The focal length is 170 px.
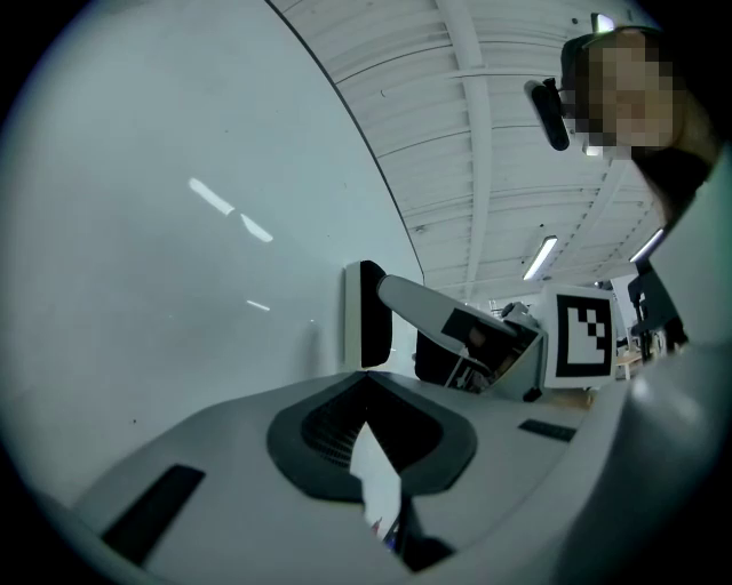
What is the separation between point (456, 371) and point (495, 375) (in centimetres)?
3.2

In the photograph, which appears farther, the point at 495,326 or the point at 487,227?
the point at 487,227

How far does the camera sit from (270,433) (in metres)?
0.045

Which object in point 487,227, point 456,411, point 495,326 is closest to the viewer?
point 456,411

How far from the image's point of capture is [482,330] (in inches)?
4.38

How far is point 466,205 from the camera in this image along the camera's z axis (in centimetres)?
166.2

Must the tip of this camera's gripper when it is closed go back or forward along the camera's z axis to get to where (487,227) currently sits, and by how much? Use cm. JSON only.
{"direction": "forward", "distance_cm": 174.2}

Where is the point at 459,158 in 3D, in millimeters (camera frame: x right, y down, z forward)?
(825, -1202, 1218)

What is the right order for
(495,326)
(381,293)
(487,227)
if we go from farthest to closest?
(487,227)
(381,293)
(495,326)

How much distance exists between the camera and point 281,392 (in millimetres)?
72

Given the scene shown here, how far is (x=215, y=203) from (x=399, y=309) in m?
0.147

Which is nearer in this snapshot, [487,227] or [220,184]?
[220,184]

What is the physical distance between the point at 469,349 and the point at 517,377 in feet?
0.129

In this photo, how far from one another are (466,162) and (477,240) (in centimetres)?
113.0

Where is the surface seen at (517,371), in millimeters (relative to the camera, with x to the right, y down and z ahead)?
(96, 52, 84)

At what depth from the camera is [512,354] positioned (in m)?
0.101

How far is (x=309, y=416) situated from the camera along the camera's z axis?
0.188 ft

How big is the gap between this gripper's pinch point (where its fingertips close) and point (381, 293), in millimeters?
69

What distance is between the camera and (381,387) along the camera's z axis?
0.280 feet

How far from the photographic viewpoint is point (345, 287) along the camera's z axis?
0.607 ft

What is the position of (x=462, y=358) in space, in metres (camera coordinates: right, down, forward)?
(0.073, 0.052, 0.118)

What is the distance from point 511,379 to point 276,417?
0.435 feet

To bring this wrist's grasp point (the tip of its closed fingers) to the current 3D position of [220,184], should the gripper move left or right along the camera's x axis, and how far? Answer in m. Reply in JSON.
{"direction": "left", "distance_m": 0.095}

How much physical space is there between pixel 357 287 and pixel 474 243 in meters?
2.544

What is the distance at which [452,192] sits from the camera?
5.143ft

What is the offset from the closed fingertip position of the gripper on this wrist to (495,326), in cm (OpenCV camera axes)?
(8.4, -2.8, -0.4)
